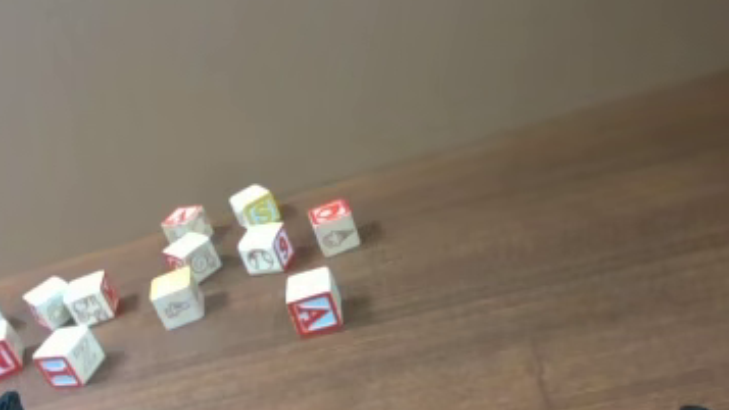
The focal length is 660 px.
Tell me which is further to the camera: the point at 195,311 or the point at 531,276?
the point at 195,311

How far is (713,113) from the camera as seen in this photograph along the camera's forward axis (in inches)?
21.40

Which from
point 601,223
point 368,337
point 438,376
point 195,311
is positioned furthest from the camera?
point 195,311

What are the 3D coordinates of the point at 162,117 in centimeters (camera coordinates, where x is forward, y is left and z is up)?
(60.5, 18.7, 8.1)

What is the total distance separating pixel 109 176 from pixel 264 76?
182 millimetres

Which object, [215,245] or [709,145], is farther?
[215,245]

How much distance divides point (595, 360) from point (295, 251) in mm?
264

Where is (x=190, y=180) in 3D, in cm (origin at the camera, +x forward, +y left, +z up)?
(63.5, 16.8, 2.4)

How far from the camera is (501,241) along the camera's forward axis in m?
0.465

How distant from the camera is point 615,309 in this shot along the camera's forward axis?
1.231 feet

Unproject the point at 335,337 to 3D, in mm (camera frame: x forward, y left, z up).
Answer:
(424, 19, -84)

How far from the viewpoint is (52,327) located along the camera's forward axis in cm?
53.4

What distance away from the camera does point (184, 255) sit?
0.523 m

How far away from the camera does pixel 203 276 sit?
53.6 cm

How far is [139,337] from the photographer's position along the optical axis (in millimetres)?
490

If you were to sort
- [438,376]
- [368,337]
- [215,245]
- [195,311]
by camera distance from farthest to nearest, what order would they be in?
[215,245] → [195,311] → [368,337] → [438,376]

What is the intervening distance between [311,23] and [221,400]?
32.9cm

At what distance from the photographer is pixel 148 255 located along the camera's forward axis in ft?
2.004

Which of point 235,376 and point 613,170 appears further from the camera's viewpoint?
point 613,170

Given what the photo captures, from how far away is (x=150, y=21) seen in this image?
0.566 meters

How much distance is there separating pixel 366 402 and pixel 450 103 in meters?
0.328

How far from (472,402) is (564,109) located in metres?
0.360

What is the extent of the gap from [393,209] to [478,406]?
23.9cm
